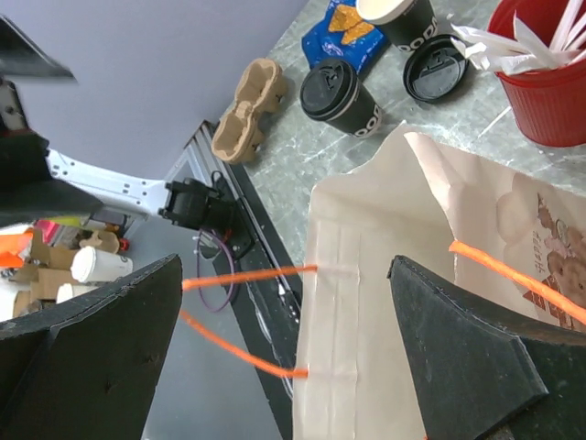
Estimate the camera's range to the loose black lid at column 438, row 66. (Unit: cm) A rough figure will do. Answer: 51 centimetres.
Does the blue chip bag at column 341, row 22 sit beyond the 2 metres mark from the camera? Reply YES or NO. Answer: NO.
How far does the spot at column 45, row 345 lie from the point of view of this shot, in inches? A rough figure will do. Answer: 3 inches.
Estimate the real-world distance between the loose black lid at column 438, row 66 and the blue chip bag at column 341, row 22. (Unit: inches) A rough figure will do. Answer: 9 inches.
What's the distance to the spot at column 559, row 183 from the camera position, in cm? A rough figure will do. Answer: 39 centimetres.
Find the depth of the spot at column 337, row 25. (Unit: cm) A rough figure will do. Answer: 64 centimetres.
